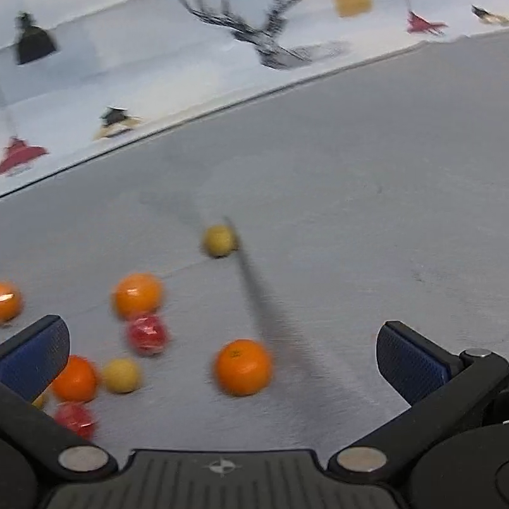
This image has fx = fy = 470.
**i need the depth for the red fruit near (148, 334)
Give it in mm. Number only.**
330

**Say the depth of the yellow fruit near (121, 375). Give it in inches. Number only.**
12.3

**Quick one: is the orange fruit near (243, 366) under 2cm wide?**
no

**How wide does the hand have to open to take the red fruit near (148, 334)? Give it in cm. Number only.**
3.0

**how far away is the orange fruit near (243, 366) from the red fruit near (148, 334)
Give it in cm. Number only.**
7.7

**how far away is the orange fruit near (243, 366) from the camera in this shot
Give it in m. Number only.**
0.295

